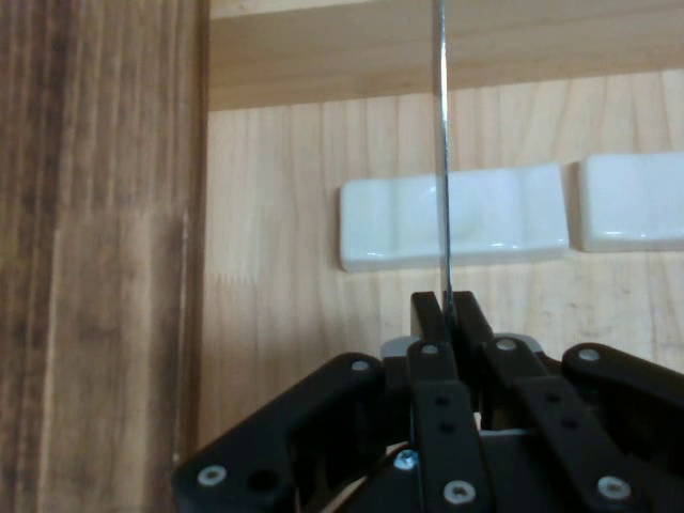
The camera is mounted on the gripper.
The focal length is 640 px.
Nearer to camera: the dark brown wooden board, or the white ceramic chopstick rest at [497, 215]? That would be the dark brown wooden board.
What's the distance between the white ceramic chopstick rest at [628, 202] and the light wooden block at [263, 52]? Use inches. I get 6.9 in.
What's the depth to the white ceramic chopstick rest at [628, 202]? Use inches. About 11.3 in.
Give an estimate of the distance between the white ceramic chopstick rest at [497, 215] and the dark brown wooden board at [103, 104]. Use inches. It's about 6.7 in.
